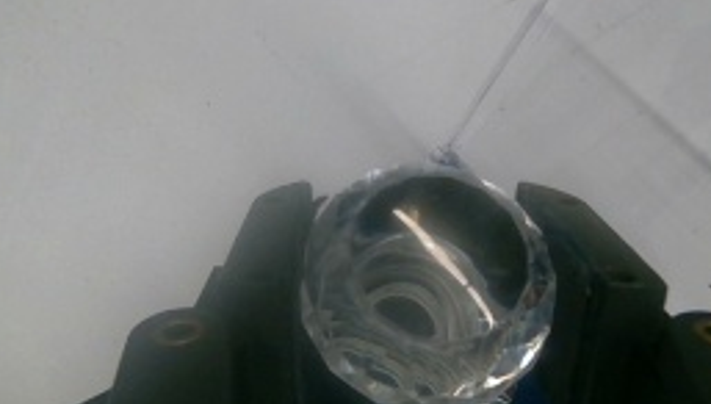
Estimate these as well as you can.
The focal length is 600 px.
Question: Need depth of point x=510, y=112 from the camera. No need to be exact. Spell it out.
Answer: One hundred eighty-nine millimetres

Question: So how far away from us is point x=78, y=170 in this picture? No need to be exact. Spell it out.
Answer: One hundred seventy-two millimetres

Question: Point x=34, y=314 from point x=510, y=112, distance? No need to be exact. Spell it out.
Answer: One hundred forty-six millimetres

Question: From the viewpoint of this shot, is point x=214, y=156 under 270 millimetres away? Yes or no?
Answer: Yes

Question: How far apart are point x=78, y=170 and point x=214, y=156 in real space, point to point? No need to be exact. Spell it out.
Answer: Thirty-eight millimetres

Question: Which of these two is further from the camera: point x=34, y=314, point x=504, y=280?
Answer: Point x=34, y=314

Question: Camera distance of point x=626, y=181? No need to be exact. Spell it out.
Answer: One hundred seventy-nine millimetres

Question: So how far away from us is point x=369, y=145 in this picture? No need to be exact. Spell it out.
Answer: One hundred eighty-one millimetres

